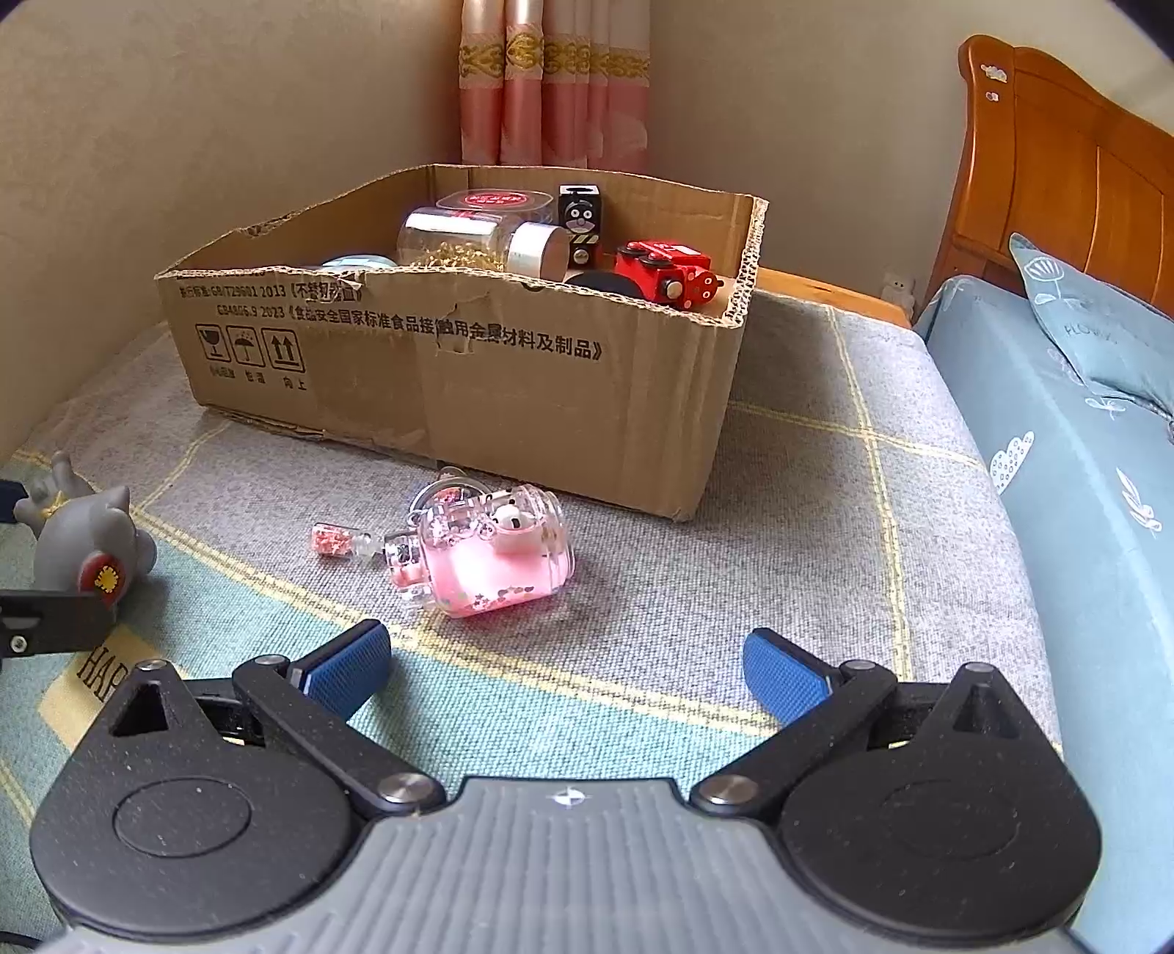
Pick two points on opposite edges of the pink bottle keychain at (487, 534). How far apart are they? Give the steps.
Real size ≈ 5.1 cm
Edges: (385, 561), (562, 516)
Size in the image = √((562 - 385)² + (561 - 516)²) = 183 px
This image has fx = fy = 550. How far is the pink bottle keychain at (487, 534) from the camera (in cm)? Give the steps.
Distance from the camera = focal length · real size / size in the image = 550 · 5.1 / 183 = 15.3 cm
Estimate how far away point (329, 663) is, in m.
0.100
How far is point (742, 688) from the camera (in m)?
0.144
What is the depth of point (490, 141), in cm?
59.9
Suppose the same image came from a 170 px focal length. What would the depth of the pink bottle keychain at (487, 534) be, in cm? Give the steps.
Distance from the camera = focal length · real size / size in the image = 170 · 5.1 / 183 = 4.7 cm
